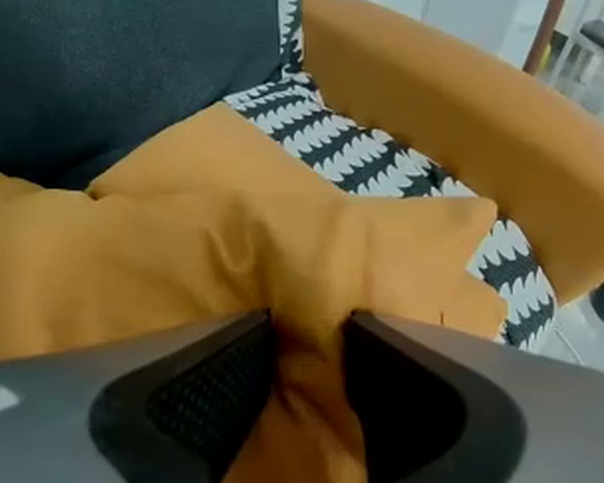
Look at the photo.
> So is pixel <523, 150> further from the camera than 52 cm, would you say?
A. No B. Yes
A.
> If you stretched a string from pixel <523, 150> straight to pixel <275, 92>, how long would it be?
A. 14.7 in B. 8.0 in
A.
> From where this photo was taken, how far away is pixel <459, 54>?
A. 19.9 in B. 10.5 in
B.
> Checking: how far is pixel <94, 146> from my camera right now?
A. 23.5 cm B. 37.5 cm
B.
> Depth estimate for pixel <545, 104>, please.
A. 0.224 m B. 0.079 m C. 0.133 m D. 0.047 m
A.
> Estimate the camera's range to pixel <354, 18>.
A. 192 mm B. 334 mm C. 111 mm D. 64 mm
B.
